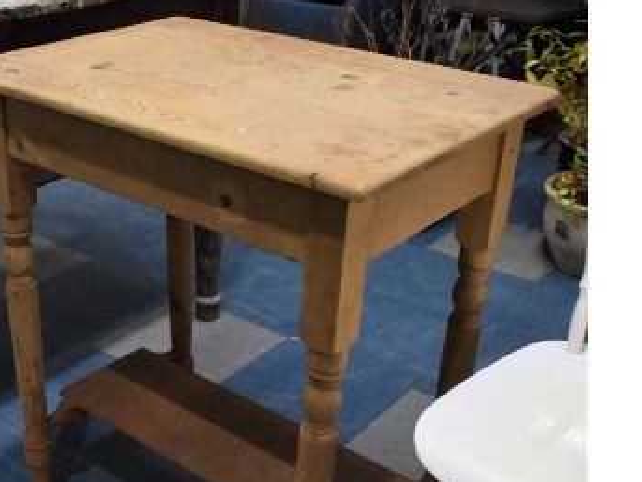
Question: How far does the camera sit from the point at 131,410 (metres)? Digits only.
Answer: 2.2

Question: hey which is further back, the plant pot or the table leg @ 319,421
Answer: plant pot

Question: Not the pixel distance, the real one: how far is the table leg @ 319,421 from the under shelf @ 244,451 (metres)? Digits only.
Answer: 0.4

Question: Camera-to-under shelf range (metres)? Digits only.
Answer: 2.1

Question: Which is closer: the point at 521,445, the point at 361,389?
Answer: point at 521,445

